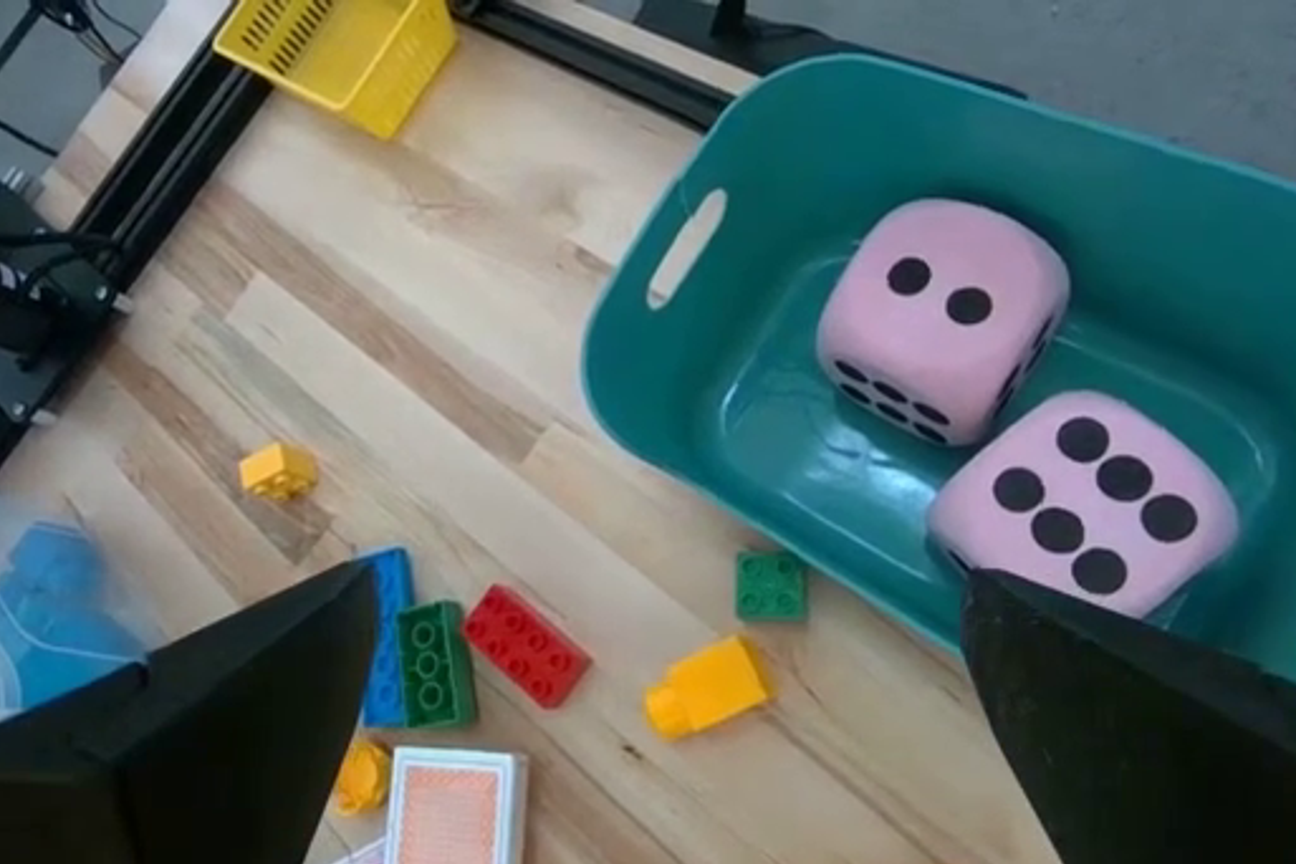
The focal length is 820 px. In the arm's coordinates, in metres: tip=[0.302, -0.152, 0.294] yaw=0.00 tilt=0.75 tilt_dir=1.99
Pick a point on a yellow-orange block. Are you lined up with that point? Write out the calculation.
Yellow-orange block: pixel (716, 683)
Where the gripper would land if lowered vertically: (851, 687)
Error right in the image ≈ -0.057 m
Error up in the image ≈ 0.001 m
Image right, in the arm's axes = (cos(yaw), sin(yaw)) = (cos(0.00), sin(0.00)) = (1.000, 0.000)
Image up, in the arm's axes = (-sin(yaw), cos(yaw)) = (0.000, 1.000)
Move = error right × image right + error up × image up = -0.057 × (1.000, 0.000) + 0.001 × (0.000, 1.000) = (-0.057, 0.001) m
Target = tip + move = (0.302, -0.152) + (-0.057, 0.001) = (0.245, -0.151) m
Length of the move = √((-0.057)² + 0.001²) = 0.057 m
Lined up (within 0.02 m)? 0.057 ≥ 0.02, so no
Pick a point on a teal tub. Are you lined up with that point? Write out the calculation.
Teal tub: pixel (1234, 329)
Where the gripper would land if lowered vertically: (851, 687)
Error right in the image ≈ 0.164 m
Error up in the image ≈ 0.133 m
Image right, in the arm's axes = (cos(yaw), sin(yaw)) = (cos(0.00), sin(0.00)) = (1.000, 0.000)
Image up, in the arm's axes = (-sin(yaw), cos(yaw)) = (0.000, 1.000)
Move = error right × image right + error up × image up = 0.164 × (1.000, 0.000) + 0.133 × (0.000, 1.000) = (0.164, 0.133) m
Target = tip + move = (0.302, -0.152) + (0.164, 0.133) = (0.466, -0.019) m
Length of the move = √(0.164² + 0.133²) = 0.211 m
Lined up (within 0.02 m)? 0.211 ≥ 0.02, so no
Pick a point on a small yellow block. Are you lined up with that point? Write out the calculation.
Small yellow block: pixel (370, 792)
Where the gripper would land if lowered vertically: (851, 687)
Error right in the image ≈ -0.252 m
Error up in the image ≈ -0.052 m
Image right, in the arm's axes = (cos(yaw), sin(yaw)) = (cos(0.00), sin(0.00)) = (1.000, 0.000)
Image up, in the arm's axes = (-sin(yaw), cos(yaw)) = (0.000, 1.000)
Move = error right × image right + error up × image up = -0.252 × (1.000, 0.000) + (-0.052) × (0.000, 1.000) = (-0.252, -0.052) m
Target = tip + move = (0.302, -0.152) + (-0.252, -0.052) = (0.050, -0.204) m
Length of the move = √((-0.252)² + (-0.052)²) = 0.257 m
Lined up (within 0.02 m)? 0.257 ≥ 0.02, so no
